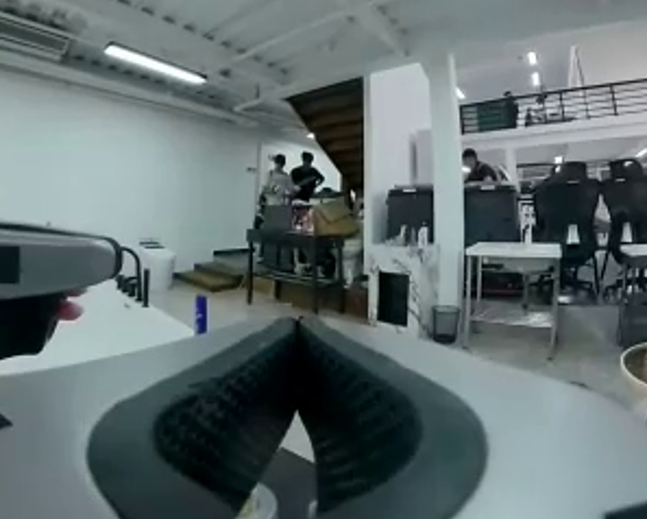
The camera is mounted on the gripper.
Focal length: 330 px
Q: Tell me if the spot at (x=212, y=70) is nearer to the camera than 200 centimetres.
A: No
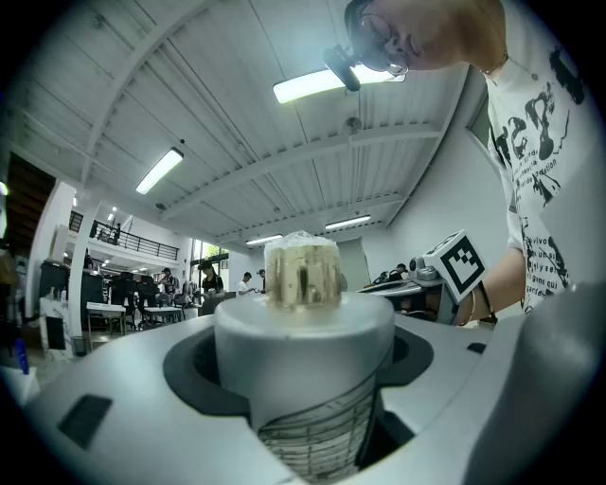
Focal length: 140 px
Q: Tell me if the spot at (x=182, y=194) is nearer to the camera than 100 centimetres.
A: No
